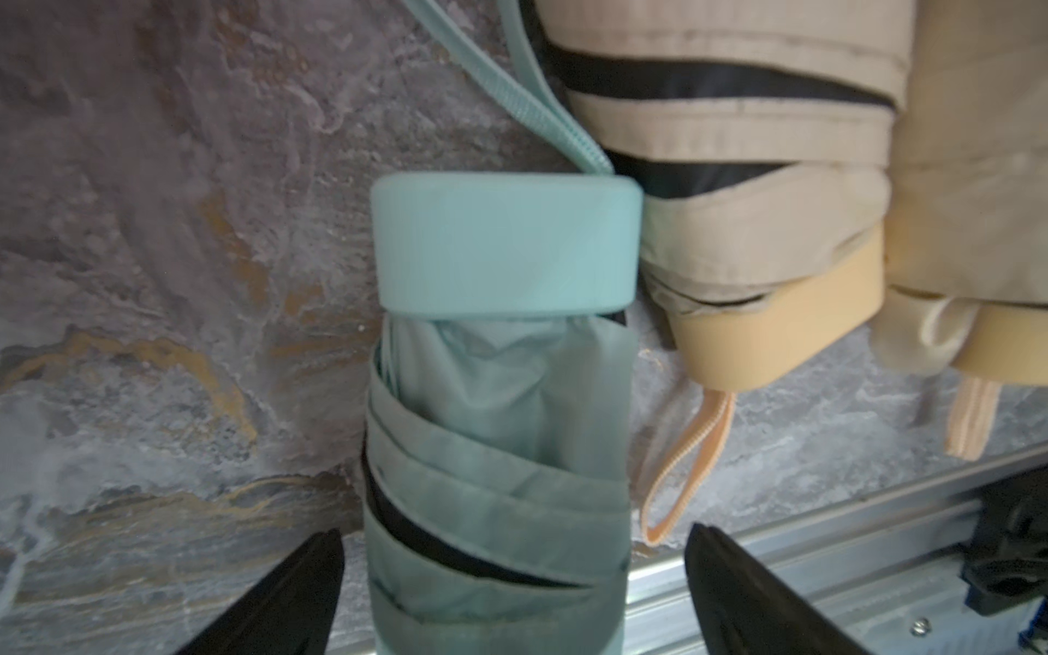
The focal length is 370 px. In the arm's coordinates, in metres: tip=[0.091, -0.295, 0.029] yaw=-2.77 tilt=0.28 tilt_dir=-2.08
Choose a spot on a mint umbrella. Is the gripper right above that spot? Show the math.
Mint umbrella: pixel (499, 432)
Spot straight below the gripper: (515, 543)
Error right in the image ≈ -0.006 m
Error up in the image ≈ 0.039 m
Image right, in the arm's axes = (cos(yaw), sin(yaw)) = (cos(-2.77), sin(-2.77)) = (-0.932, -0.363)
Image up, in the arm's axes = (-sin(yaw), cos(yaw)) = (0.363, -0.932)
Move = error right × image right + error up × image up = -0.006 × (-0.932, -0.363) + 0.039 × (0.363, -0.932) = (0.020, -0.034) m
New position = tip + move = (0.091, -0.295) + (0.020, -0.034) = (0.111, -0.329) m
Distance to move = √(0.020² + (-0.034)²) = 0.039 m
Lined up (within 0.02 m)? 0.039 ≥ 0.02, so no
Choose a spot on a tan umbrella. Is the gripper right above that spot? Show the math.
Tan umbrella: pixel (738, 227)
Spot straight below the gripper: (515, 543)
Error right in the image ≈ 0.036 m
Error up in the image ≈ 0.074 m
Image right, in the arm's axes = (cos(yaw), sin(yaw)) = (cos(-2.77), sin(-2.77)) = (-0.932, -0.363)
Image up, in the arm's axes = (-sin(yaw), cos(yaw)) = (0.363, -0.932)
Move = error right × image right + error up × image up = 0.036 × (-0.932, -0.363) + 0.074 × (0.363, -0.932) = (-0.007, -0.082) m
New position = tip + move = (0.091, -0.295) + (-0.007, -0.082) = (0.084, -0.377) m
Distance to move = √((-0.007)² + (-0.082)²) = 0.082 m
Lined up (within 0.02 m)? 0.082 ≥ 0.02, so no
